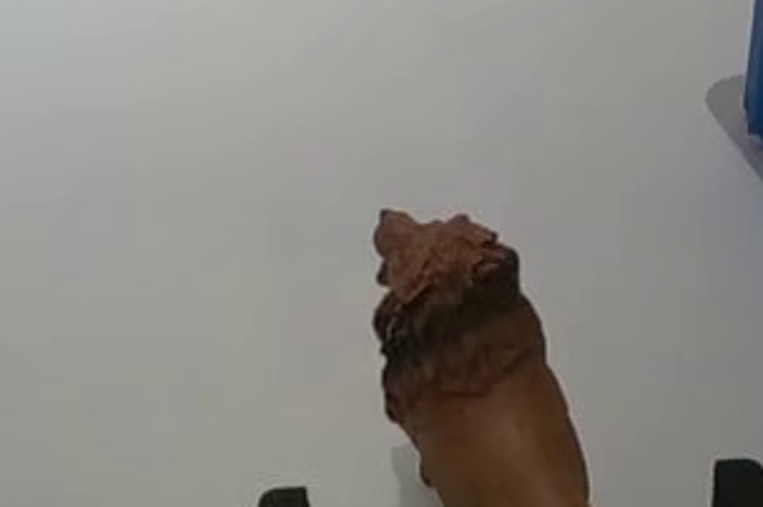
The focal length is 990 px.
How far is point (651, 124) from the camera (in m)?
0.31
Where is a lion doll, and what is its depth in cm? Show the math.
Pixel: (485, 427)
Edge pixels: (435, 491), (579, 440)
Apparent size = √((579 − 435)² + (491 − 440)²) = 153 px
True size ≈ 2.7 cm
Distance = focal length × true size / apparent size = 990 × 2.7 / 153 = 17.5 cm
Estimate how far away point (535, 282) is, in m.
0.27
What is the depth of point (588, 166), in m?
0.30
